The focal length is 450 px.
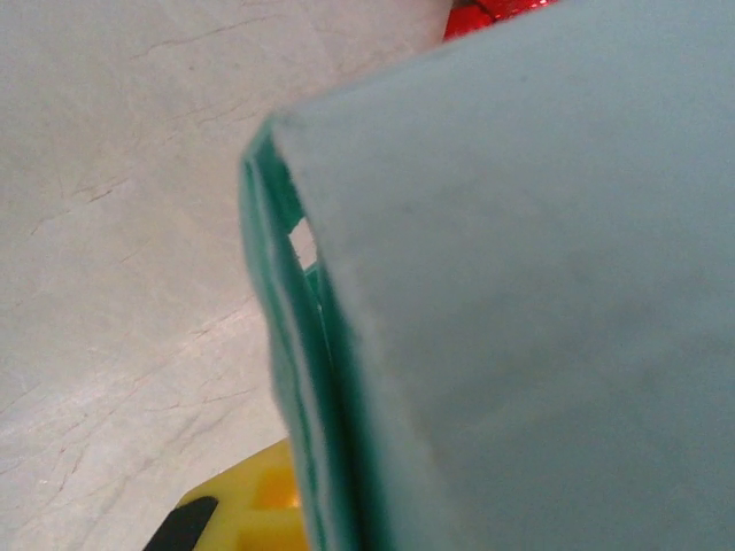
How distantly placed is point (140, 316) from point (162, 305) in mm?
10

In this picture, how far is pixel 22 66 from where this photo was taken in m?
0.15

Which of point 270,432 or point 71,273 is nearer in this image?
point 71,273

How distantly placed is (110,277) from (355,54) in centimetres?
16.7

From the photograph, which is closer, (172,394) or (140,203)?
(140,203)

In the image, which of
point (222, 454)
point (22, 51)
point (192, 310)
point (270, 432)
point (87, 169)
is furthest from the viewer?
point (270, 432)

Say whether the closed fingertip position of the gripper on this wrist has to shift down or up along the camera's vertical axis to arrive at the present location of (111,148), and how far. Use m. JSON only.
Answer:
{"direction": "up", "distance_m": 0.085}

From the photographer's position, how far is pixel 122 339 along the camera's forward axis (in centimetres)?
19.7

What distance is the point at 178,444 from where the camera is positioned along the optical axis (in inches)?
9.08

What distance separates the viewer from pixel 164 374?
0.21m

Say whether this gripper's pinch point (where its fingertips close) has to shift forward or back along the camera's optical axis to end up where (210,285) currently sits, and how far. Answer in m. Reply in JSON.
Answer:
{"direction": "forward", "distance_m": 0.127}

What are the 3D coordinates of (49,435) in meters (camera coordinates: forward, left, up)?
(0.186, 0.130, -0.066)

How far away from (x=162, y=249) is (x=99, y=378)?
0.203ft

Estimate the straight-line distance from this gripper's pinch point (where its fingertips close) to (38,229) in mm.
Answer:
150

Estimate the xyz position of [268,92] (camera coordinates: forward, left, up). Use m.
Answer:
(0.213, 0.044, 0.088)

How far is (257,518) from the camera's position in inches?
2.37

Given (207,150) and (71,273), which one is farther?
(207,150)

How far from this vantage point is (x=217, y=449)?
0.25 metres

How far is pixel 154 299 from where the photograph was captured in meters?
0.20

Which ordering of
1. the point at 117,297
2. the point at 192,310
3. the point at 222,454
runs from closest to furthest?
the point at 117,297 < the point at 192,310 < the point at 222,454

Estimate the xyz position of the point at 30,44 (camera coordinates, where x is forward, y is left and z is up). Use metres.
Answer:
(0.150, 0.111, 0.078)

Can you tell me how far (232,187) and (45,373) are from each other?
0.361ft

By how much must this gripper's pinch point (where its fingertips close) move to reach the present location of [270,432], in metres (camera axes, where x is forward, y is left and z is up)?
(0.180, 0.056, -0.059)

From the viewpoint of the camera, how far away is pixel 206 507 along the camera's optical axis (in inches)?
2.38

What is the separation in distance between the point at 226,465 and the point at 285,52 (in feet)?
0.73

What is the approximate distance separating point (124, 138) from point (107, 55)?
0.03m

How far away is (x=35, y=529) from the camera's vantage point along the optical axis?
0.19 metres
